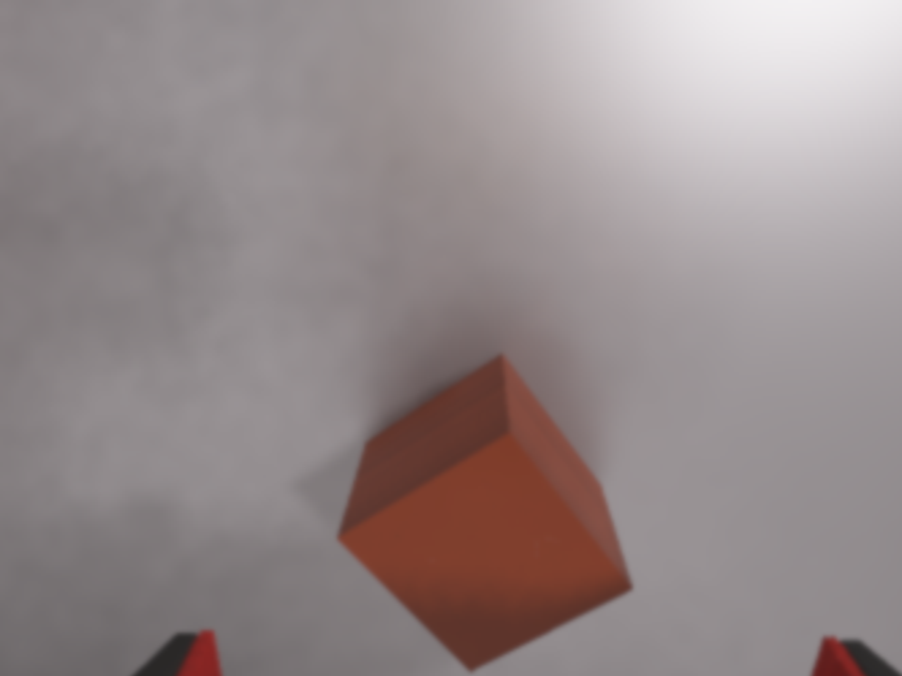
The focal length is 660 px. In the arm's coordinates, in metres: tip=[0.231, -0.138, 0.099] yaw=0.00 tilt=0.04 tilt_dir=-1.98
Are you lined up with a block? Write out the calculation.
Block: pixel (484, 519)
Going straight down, the gripper lands at: (509, 542)
Error right in the image ≈ -0.005 m
Error up in the image ≈ 0.006 m
Image right, in the arm's axes = (cos(yaw), sin(yaw)) = (cos(0.00), sin(0.00)) = (1.000, 0.000)
Image up, in the arm's axes = (-sin(yaw), cos(yaw)) = (0.000, 1.000)
Move = error right × image right + error up × image up = -0.005 × (1.000, 0.000) + 0.006 × (0.000, 1.000) = (-0.005, 0.006) m
Target = tip + move = (0.231, -0.138) + (-0.005, 0.006) = (0.226, -0.132) m
Length of the move = √((-0.005)² + 0.006²) = 0.008 m
Lined up (within 0.02 m)? 0.008 < 0.02, so yes
